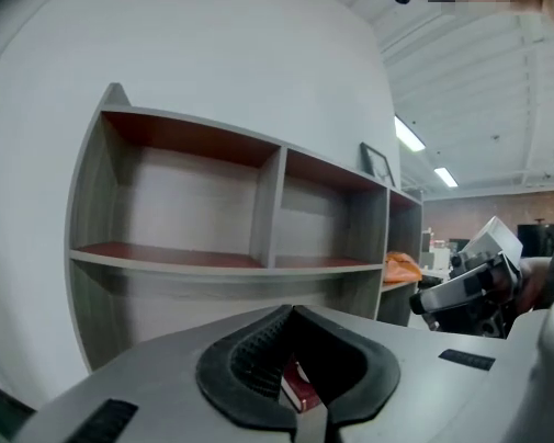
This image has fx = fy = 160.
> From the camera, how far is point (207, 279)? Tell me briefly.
The depth of point (207, 279) is 13.1 in.
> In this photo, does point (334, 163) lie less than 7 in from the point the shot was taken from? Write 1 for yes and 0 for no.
0
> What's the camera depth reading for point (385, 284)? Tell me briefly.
The distance between the lens and point (385, 284) is 15.7 in.
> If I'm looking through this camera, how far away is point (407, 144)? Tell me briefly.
Looking through the camera, point (407, 144) is about 67.6 in away.
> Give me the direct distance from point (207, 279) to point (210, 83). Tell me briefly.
The distance from point (207, 279) to point (210, 83) is 18.5 in.
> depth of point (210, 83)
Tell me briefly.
Point (210, 83) appears at a camera distance of 13.3 in.
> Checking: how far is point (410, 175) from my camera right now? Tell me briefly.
The depth at point (410, 175) is 128.5 in.
